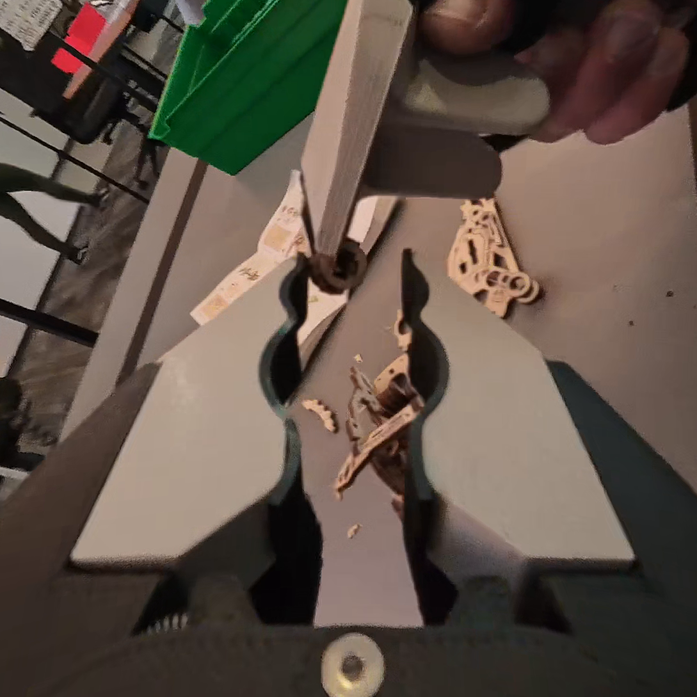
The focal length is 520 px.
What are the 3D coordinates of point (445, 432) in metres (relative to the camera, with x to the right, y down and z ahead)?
(0.015, 0.012, 0.081)

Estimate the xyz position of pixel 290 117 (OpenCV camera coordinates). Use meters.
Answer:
(-0.061, -0.247, 0.529)

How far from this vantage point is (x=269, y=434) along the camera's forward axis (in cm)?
8.1

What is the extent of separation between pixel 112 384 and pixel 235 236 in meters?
0.255

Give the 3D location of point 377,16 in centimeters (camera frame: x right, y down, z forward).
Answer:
(0.7, -7.9, 11.6)

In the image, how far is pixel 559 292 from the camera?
0.827ft

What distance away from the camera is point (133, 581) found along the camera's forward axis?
0.063 metres

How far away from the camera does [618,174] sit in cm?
25.0

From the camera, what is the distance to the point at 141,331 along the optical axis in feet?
2.123

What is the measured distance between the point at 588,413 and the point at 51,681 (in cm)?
7.7

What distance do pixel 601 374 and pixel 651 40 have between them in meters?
0.131

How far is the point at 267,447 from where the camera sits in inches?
3.10

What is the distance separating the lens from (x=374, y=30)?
11.7cm

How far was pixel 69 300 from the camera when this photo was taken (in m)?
3.900

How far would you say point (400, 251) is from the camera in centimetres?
34.9
